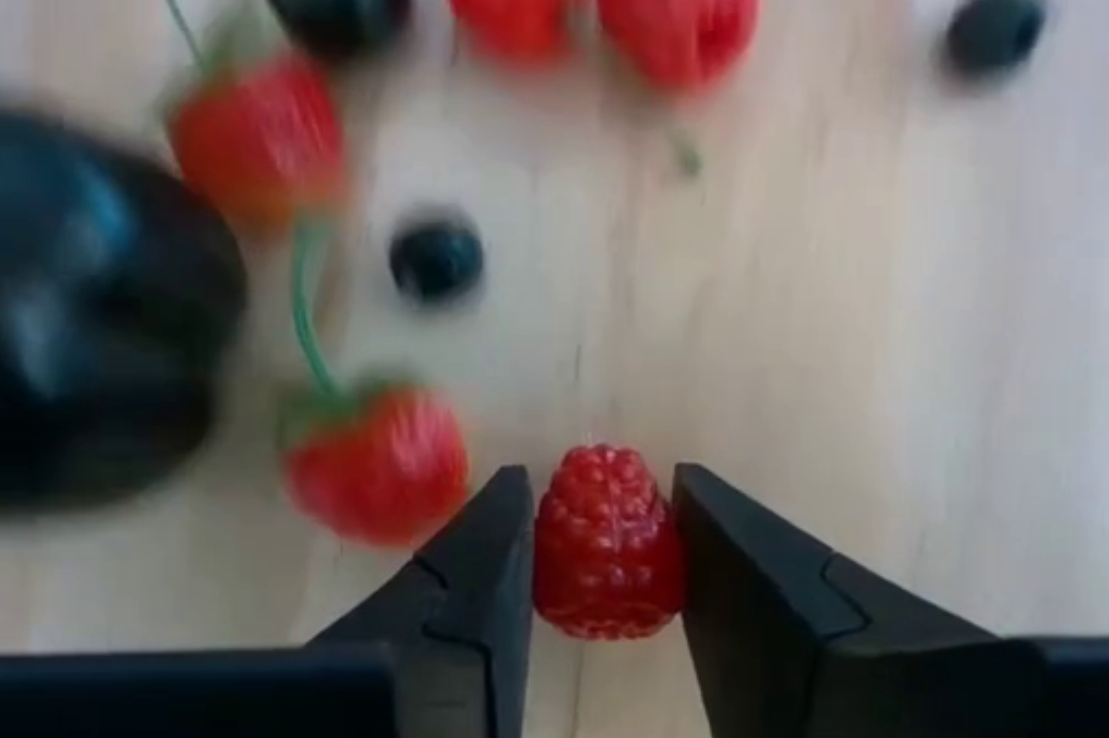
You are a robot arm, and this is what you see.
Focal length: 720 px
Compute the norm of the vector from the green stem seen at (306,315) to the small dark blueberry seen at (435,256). Roughly 2.5 cm.
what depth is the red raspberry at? Roughly 9.6 cm.
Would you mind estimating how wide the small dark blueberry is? Roughly 1.5 cm.
